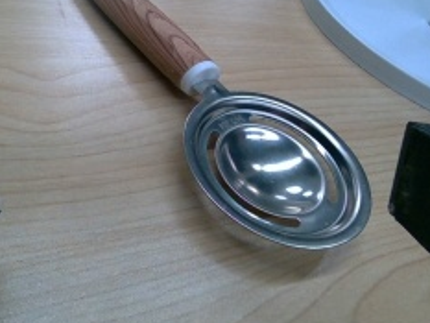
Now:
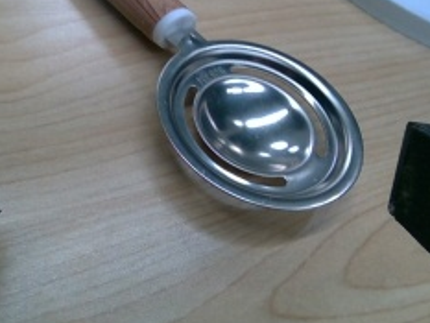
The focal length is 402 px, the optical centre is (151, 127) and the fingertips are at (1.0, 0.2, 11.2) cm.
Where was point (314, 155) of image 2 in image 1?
[326, 201]
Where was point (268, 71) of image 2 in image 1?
[284, 122]
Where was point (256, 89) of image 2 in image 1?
[272, 138]
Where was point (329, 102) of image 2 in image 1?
[339, 154]
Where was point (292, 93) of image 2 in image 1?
[305, 143]
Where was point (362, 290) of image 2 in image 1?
out of view
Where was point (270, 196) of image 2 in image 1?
[285, 234]
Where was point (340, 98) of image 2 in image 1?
[349, 151]
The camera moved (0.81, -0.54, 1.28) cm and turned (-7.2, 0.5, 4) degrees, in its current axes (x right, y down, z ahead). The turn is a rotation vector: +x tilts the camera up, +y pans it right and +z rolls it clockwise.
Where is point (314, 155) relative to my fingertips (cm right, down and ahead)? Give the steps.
Same point in image 1: (326, 201)
Lens distortion: small
Without the rotation = (326, 201) rotated by (7.2, -0.5, -4) degrees = (322, 138)
Shift in y = 138 - 155 = -17 px
Pixels from centre = 138 - 127 = 11 px
Depth = (focal length × move down - pixels from centre × move ahead) / shift = (402 × (-0.54) - 11 × 1.28) / (-17) = (-217.08 - 14.08) / (-17) = -231.16 / (-17) = 13.6 cm
Right of the camera = (x - centre x) × depth / focal length = (314 - 151) × 13.6 / 402 = 5.5 cm
Down from the camera = (y - centre y) × depth / focal length = (155 - 127) × 13.6 / 402 = 0.9 cm
From the fingertips = (right, down, depth) - fingertips = (5.5, 0.9, 13.6) - (1.0, 0.2, 11.2) = (4.5, 0.7, 2.4) cm
Between the fingers? no
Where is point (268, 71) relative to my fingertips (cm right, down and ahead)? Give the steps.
Same point in image 1: (284, 122)
Lens distortion: small
Without the rotation = (284, 122) rotated by (7.2, -0.5, -4) degrees = (279, 62)
Shift in x = 279 - 268 = 11 px
Pixels from centre = 279 - 151 = 128 px
Depth = (focal length × move right - pixels from centre × move ahead) / shift = (402 × 0.81 - 128 × 1.28) / 11 = (325.62 - 163.84) / 11 = 161.78 / 11 = 14.7 cm
Right of the camera = (x - centre x) × depth / focal length = (268 - 151) × 14.7 / 402 = 4.3 cm
Down from the camera = (y - centre y) × depth / focal length = (71 - 127) × 14.7 / 402 = -2.0 cm
From the fingertips = (right, down, depth) - fingertips = (4.3, -2.0, 14.7) - (1.0, 0.2, 11.2) = (3.3, -2.2, 3.5) cm
Between the fingers? no
